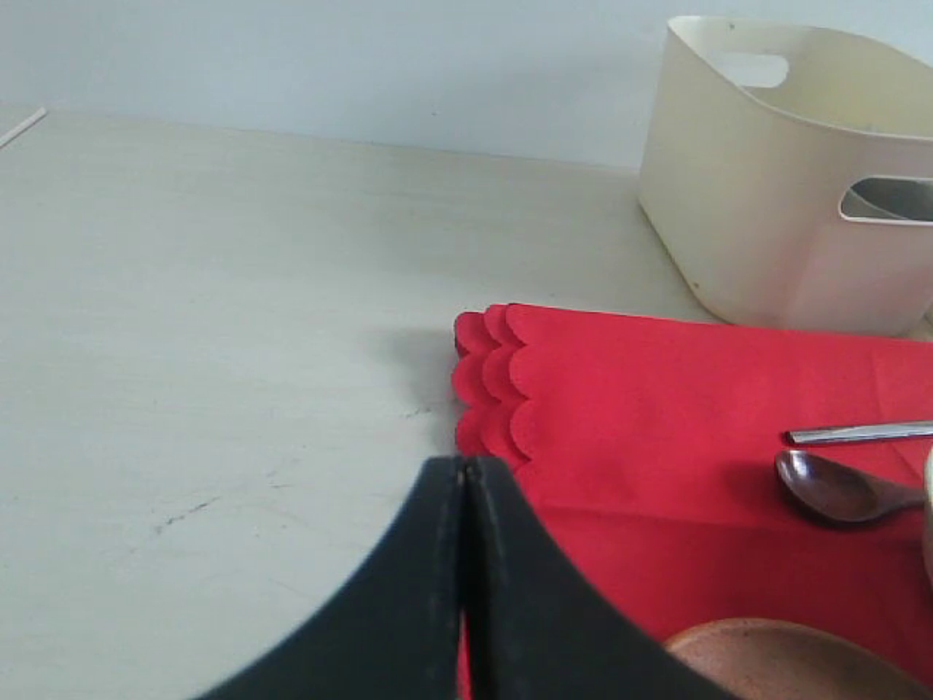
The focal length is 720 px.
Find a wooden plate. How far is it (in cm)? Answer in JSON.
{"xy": [763, 659], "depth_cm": 27.7}
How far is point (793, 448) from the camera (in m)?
0.386
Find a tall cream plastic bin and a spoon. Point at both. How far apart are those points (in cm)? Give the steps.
Tall cream plastic bin: pixel (750, 168), depth ≈ 42.5 cm
Spoon: pixel (843, 495), depth ≈ 34.8 cm
Offset across the image ≈ 17.4 cm
Depth offset = 42.5 − 34.8 = 7.7 cm
Straight-line distance = √(offset across the image² + depth offset²) = √(17.4² + 7.7²) = 19.0 cm
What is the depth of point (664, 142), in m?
0.548
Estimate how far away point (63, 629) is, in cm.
27.3
